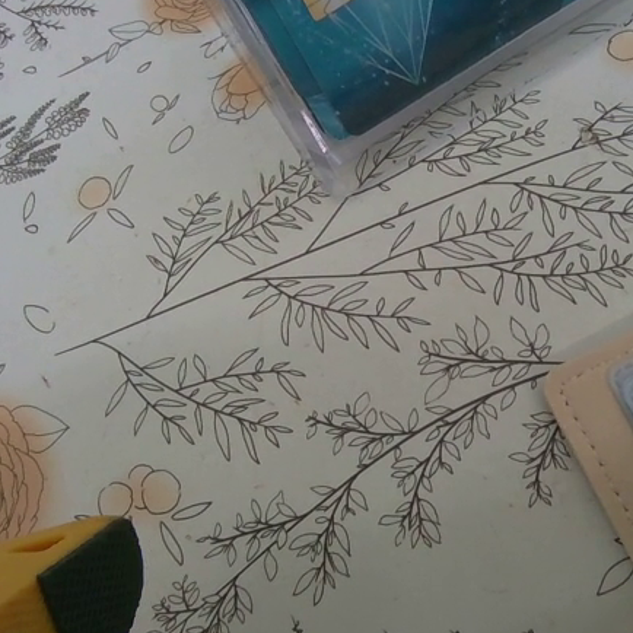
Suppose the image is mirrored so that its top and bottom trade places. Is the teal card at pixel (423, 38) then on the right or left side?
right

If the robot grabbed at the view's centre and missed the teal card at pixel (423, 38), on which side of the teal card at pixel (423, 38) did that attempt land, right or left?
left

